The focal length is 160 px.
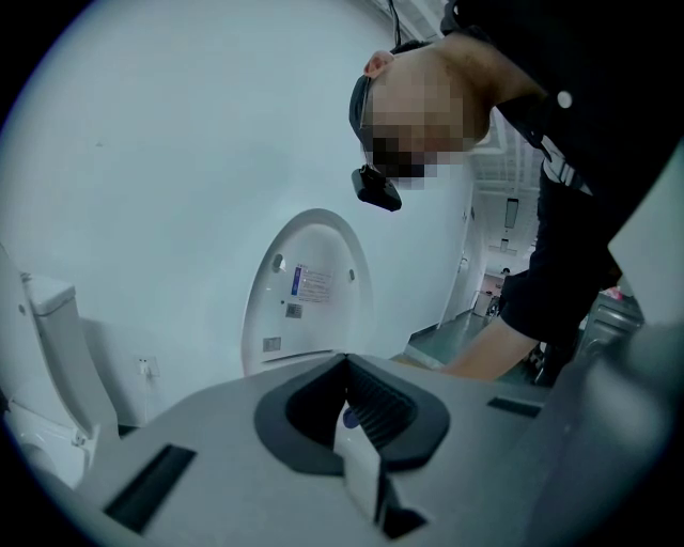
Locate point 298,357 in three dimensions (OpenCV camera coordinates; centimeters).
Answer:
(-13.1, 25.5, 45.7)

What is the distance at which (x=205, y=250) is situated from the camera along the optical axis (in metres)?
0.334

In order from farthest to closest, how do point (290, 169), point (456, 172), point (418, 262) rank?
point (456, 172)
point (418, 262)
point (290, 169)

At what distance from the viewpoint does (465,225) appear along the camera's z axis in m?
1.747

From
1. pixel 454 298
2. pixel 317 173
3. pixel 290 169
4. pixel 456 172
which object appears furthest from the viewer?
pixel 454 298

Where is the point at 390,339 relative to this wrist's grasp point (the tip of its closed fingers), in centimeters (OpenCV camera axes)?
(34.1, 40.7, 96.3)

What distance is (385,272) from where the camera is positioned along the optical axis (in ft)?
2.730

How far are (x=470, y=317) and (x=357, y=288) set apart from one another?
13.291ft

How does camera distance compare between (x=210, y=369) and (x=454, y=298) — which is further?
(x=454, y=298)

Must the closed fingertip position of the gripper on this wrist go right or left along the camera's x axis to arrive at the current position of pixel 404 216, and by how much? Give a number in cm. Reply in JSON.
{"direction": "right", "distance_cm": 34.2}

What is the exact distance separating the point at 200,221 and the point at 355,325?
0.578 m

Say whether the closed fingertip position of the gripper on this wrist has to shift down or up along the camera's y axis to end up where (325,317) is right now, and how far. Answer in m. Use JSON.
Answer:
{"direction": "down", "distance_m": 0.088}

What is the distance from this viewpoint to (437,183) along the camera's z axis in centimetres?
103.5

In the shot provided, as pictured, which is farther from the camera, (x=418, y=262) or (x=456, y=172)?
(x=456, y=172)

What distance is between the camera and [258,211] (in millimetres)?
399

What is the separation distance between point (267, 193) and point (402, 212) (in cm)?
68.4

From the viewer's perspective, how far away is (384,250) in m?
0.782

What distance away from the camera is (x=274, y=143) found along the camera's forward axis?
1.223 feet

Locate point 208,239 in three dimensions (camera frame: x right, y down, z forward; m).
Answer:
(-0.332, -0.087, 0.335)

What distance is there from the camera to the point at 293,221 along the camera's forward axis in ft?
1.314

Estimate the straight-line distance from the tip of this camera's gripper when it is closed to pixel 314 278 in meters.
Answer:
0.384

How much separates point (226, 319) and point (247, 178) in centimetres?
39.4

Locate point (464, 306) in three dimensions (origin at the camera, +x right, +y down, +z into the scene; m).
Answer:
(2.842, 0.735, 3.178)

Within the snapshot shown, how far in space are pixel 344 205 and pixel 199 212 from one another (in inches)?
18.22

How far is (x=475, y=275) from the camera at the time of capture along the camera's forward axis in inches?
124.41

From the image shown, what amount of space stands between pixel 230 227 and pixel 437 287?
168.8 centimetres
